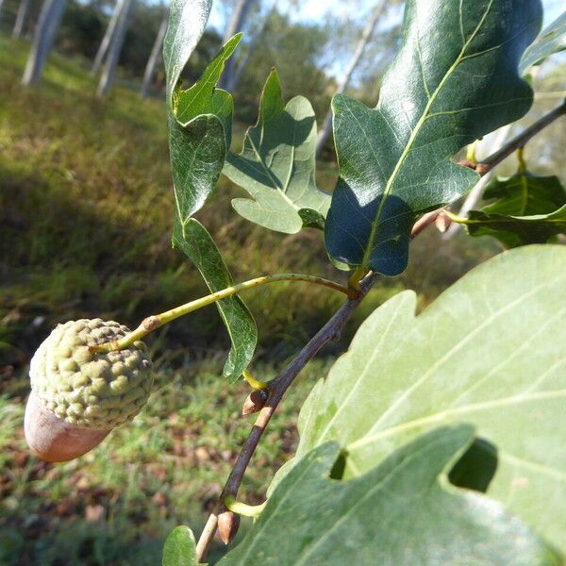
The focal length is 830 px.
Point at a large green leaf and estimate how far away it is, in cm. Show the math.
Pixel: (389, 516)
Opposite edges: (258, 519), (547, 547)
Apparent size = √((547 − 258)² + (547 − 519)²) = 290 px
True size ≈ 3.1 cm
Distance = focal length × true size ÷ apparent size = 830 × 3.1 ÷ 290 = 8.9 cm
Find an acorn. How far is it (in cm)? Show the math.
Pixel: (82, 389)
Opposite edges: (37, 455), (125, 326)
Apparent size = √((125 − 37)² + (455 − 326)²) = 156 px
True size ≈ 2.5 cm
Distance = focal length × true size ÷ apparent size = 830 × 2.5 ÷ 156 = 13.3 cm
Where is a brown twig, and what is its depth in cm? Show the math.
Pixel: (273, 404)
Opposite edges: (196, 557), (372, 274)
Apparent size = √((372 − 196)² + (557 − 274)²) = 333 px
True size ≈ 5.0 cm
Distance = focal length × true size ÷ apparent size = 830 × 5.0 ÷ 333 = 12.5 cm
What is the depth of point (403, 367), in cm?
9.9
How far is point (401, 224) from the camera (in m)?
0.129
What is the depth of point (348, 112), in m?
0.129
